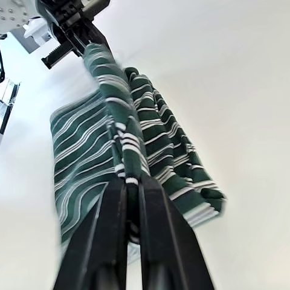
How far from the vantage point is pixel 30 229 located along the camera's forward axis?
231mm

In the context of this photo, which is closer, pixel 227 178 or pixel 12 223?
pixel 227 178

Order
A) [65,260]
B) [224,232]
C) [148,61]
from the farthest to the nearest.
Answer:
[148,61] > [224,232] > [65,260]

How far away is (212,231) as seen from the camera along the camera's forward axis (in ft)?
0.47

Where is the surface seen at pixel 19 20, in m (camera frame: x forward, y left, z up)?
(0.263, 0.176, 0.175)

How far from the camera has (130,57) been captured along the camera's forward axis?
0.36 metres

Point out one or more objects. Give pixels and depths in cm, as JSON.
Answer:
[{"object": "striped hem", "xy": [129, 139], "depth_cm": 10.2}]

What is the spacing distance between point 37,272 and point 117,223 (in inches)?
8.22

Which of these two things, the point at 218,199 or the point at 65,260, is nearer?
the point at 65,260

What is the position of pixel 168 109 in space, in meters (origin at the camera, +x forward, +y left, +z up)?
(0.228, -0.028, 0.043)

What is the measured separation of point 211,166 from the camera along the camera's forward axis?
171mm

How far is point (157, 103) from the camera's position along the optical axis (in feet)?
0.79

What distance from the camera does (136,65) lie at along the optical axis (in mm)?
329

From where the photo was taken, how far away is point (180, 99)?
0.24 meters

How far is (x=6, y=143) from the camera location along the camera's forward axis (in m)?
0.41

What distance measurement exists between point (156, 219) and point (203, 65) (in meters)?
0.25

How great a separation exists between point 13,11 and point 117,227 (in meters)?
0.33

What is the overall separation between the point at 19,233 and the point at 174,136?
0.799ft
